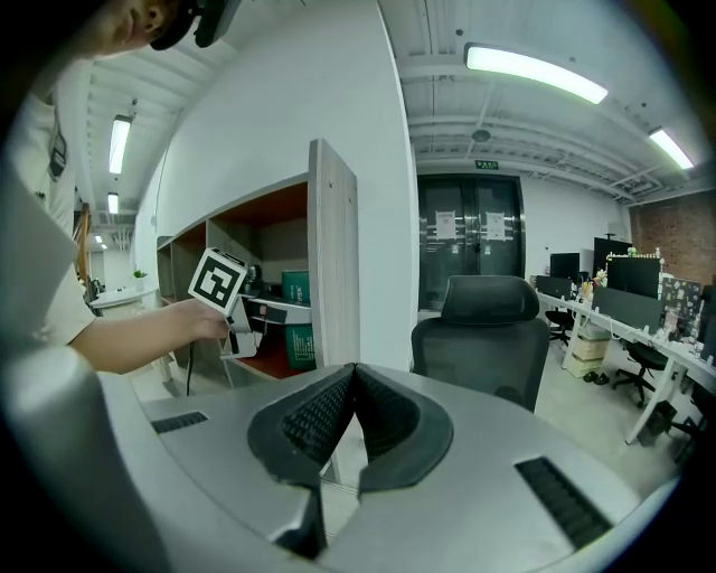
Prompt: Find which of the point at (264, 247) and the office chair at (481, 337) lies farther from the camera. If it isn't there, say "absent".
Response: office chair at (481, 337)

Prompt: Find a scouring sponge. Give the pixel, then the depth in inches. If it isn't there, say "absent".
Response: absent

